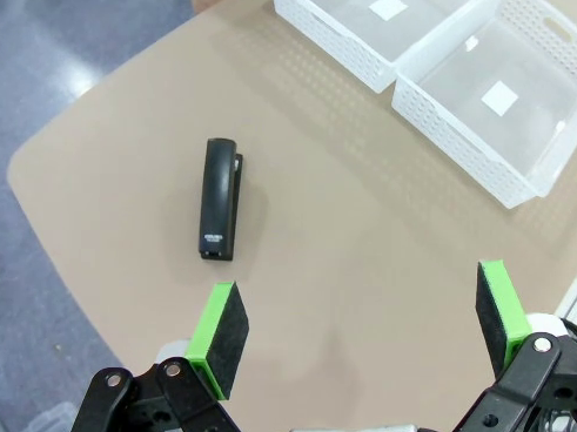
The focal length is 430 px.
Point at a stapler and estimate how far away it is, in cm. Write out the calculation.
Position in the image: (221, 198)
Edge pixels: (213, 260), (226, 138)
Size in the image = sqrt((226 - 213)**2 + (260 - 138)**2) = 123 px
Actual size ~ 11.9 cm
Depth = focal length * actual size / size in the image = 430 * 11.9 / 123 = 41.6 cm
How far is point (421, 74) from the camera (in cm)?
52.8
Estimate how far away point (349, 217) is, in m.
0.453
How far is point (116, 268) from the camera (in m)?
0.402
